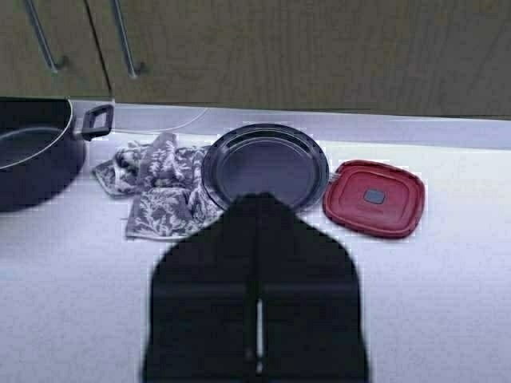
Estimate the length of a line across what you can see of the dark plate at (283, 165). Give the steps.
Actual size: about 21.3 cm
Opposite edges: (202, 164), (328, 167)
Apparent size = sqrt((328 - 202)^2 + (167 - 164)^2) = 126 px
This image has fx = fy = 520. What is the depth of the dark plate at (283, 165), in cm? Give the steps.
Depth = focal length * actual size / apparent size = 520 * 21.3 / 126 = 87.9 cm
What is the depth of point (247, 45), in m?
0.45
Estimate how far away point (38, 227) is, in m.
0.81
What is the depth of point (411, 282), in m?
0.73
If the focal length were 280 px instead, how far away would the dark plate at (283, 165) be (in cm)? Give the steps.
Depth = focal length * actual size / apparent size = 280 * 21.3 / 126 = 47.3 cm
